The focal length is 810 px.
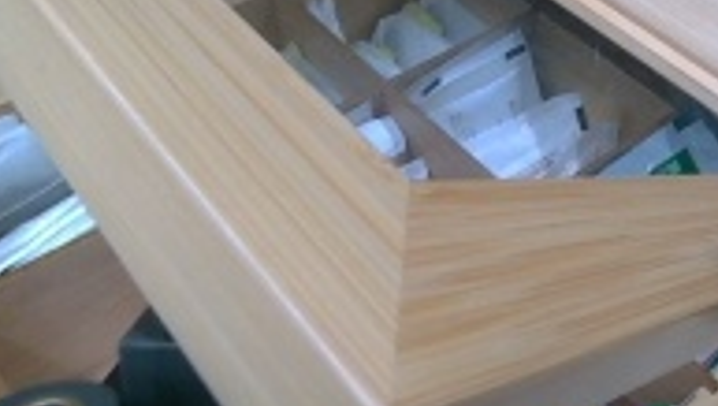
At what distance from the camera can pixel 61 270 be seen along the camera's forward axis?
236 mm

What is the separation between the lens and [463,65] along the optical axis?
0.916 feet

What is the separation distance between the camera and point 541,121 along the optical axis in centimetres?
29.1

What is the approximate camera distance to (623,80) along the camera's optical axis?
27.1 cm

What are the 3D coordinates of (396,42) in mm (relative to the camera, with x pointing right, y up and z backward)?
(16, 65, -331)

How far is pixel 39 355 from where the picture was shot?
0.824 feet

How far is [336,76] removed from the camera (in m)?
0.29

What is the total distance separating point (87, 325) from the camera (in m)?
0.26

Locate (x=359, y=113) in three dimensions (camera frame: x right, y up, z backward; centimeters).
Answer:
(0.1, 2.9, -26.7)

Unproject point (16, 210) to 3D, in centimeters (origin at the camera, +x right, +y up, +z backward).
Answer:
(-10.9, -0.2, -27.9)

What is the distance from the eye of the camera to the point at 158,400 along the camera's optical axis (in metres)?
0.08

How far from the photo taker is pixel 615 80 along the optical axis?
0.28m
